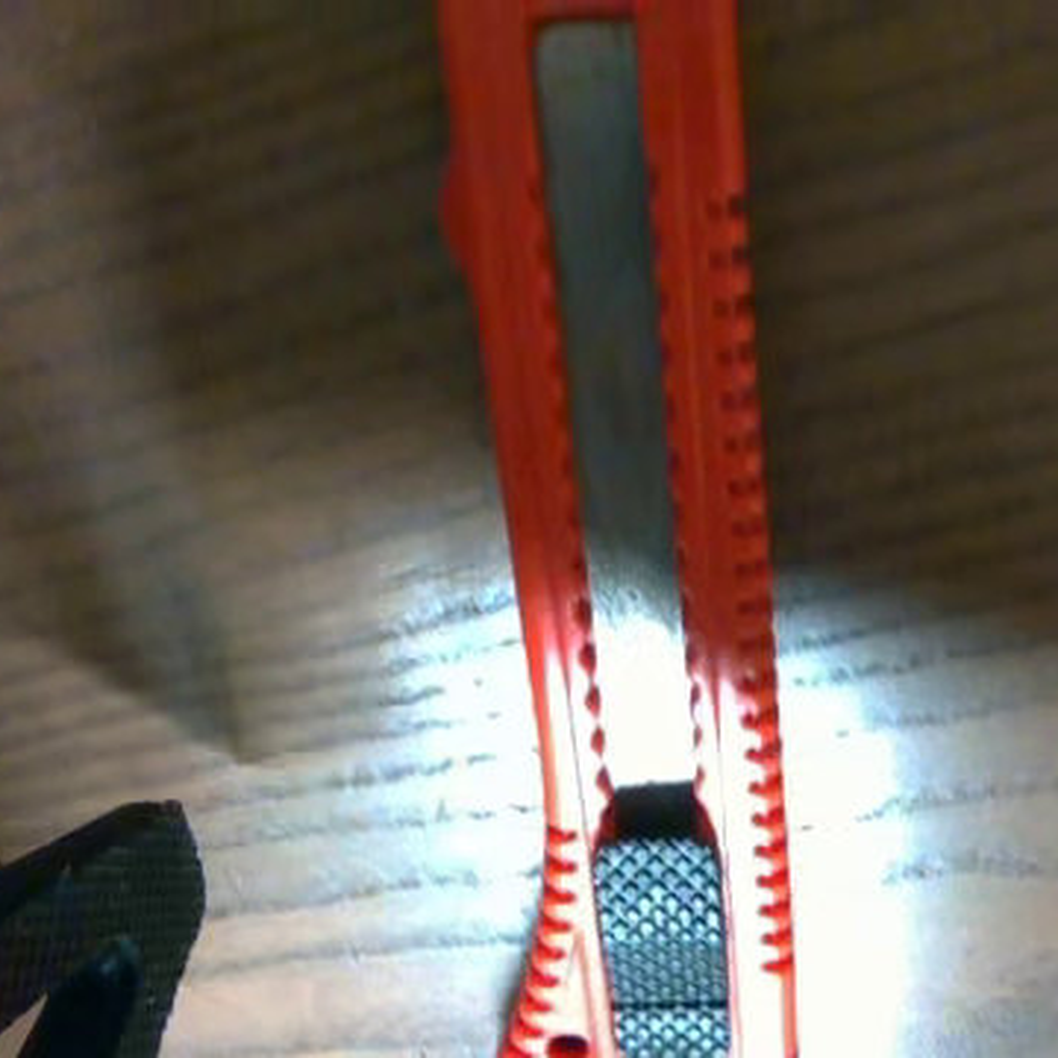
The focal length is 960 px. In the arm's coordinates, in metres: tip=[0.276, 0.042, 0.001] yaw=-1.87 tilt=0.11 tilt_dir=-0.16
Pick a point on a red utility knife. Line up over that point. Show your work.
Red utility knife: at (639, 442)
Spot straight below the gripper: (651, 837)
Gap right in the picture ≈ -0.001 m
Gap up in the picture ≈ 0.041 m
Picture right, in the arm's axes = (cos(yaw), sin(yaw)) = (cos(-1.87), sin(-1.87)) = (-0.295, -0.956)
Picture up, in the arm's axes = (-sin(yaw), cos(yaw)) = (0.956, -0.295)
Move = gap right · picture right + gap up · picture up = -0.001 · (-0.295, -0.956) + 0.041 · (0.956, -0.295) = (0.039, -0.011) m
New position = tip + move = (0.276, 0.042) + (0.039, -0.011) = (0.315, 0.031) m
Length of the move = √(0.039² + (-0.011)²) = 0.041 m
Lined up before the move (within 0.02 m)? 0.041 ≥ 0.02, so no
